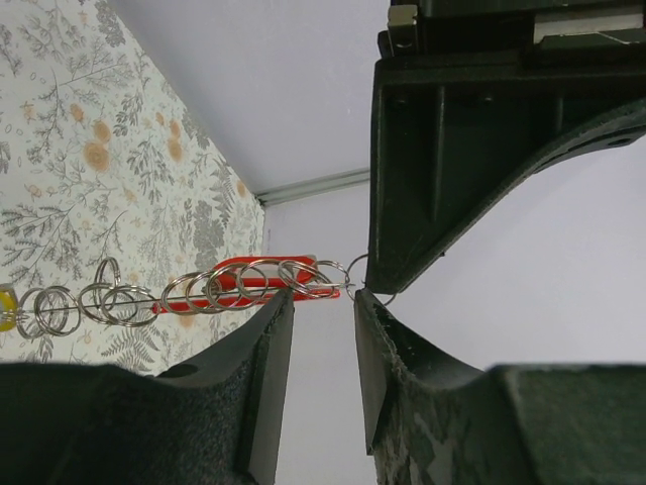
A string stretched from the spot at (68,96) to the spot at (438,256) would measure 520 mm.
The spot at (68,96) appears at a camera distance of 477 mm.
Comparing the spot at (71,65) and the spot at (546,57), the smaller distance from the camera belongs to the spot at (546,57).
Between the spot at (366,334) and the spot at (438,256), the more distant from the lens is the spot at (438,256).
